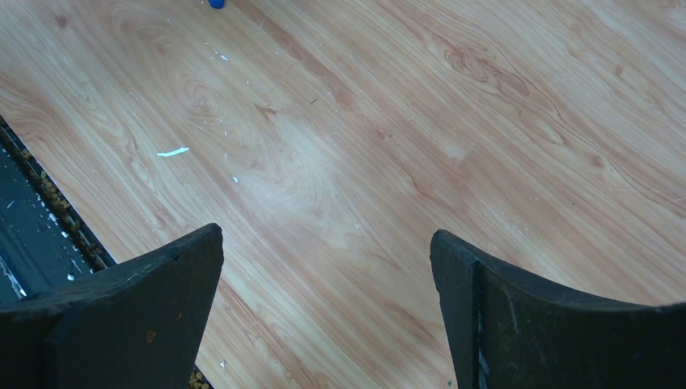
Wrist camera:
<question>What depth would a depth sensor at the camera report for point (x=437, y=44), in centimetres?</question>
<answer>32.1 cm</answer>
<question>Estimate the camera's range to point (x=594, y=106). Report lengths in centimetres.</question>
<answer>29.5 cm</answer>
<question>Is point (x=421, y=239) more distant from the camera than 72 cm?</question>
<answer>No</answer>
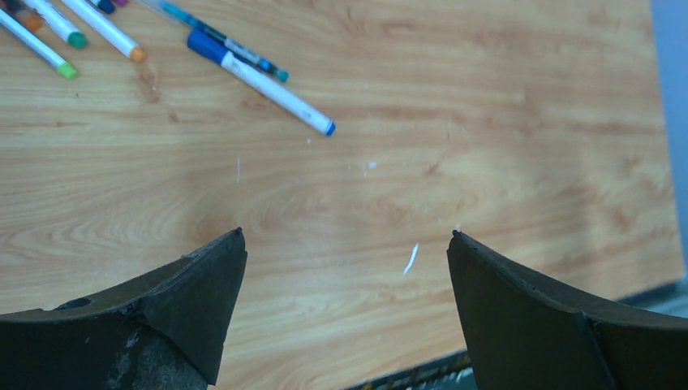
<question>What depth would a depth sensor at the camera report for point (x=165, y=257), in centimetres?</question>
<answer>27.7 cm</answer>
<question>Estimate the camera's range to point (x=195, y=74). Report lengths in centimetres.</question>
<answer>29.6 cm</answer>
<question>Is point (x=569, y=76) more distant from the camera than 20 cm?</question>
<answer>Yes</answer>
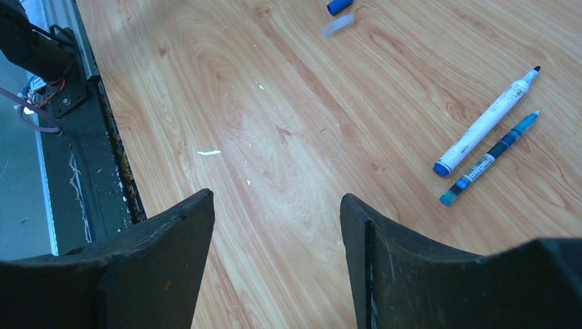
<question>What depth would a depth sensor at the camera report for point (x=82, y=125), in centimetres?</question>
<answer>46.2 cm</answer>
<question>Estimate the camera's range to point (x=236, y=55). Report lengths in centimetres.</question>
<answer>40.8 cm</answer>
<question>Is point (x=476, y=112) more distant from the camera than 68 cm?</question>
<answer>No</answer>
